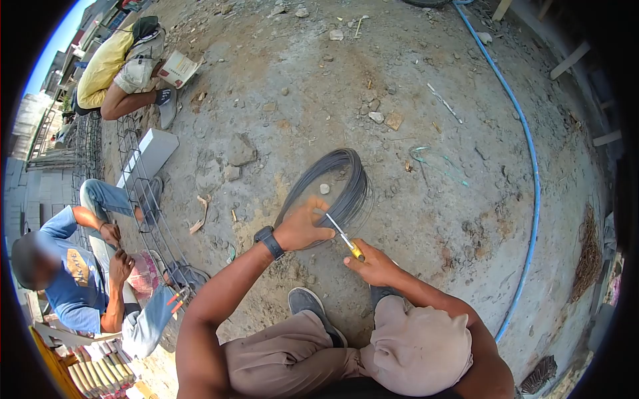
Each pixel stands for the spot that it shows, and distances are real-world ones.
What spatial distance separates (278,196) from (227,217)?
0.829ft

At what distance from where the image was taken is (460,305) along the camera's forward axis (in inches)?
12.14

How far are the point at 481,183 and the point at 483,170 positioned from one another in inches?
2.00

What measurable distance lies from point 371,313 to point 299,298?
23.7 cm

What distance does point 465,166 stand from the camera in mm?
586

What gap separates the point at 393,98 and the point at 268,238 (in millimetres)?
657

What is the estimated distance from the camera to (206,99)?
848mm

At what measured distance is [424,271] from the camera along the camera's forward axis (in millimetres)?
573

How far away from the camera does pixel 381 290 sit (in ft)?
1.794

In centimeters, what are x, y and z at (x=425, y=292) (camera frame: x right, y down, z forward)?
(21.5, 18.0, 34.7)

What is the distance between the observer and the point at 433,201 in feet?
1.965

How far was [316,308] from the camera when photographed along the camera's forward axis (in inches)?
23.00

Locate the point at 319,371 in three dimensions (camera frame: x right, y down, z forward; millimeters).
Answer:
(-1, 352, 320)

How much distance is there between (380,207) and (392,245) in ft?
0.421

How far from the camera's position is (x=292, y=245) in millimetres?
389

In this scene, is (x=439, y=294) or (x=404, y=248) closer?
(x=439, y=294)

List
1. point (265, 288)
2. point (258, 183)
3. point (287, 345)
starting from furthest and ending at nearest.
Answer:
point (258, 183) > point (265, 288) > point (287, 345)

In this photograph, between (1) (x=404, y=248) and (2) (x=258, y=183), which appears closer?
(1) (x=404, y=248)

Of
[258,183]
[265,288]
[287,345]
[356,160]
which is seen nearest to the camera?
[287,345]

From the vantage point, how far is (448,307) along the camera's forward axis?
30.8 cm

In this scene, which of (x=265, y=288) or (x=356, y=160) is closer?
(x=356, y=160)

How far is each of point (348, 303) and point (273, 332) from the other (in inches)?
11.85

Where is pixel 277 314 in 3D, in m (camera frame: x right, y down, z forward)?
(-0.149, 0.393, 0.636)
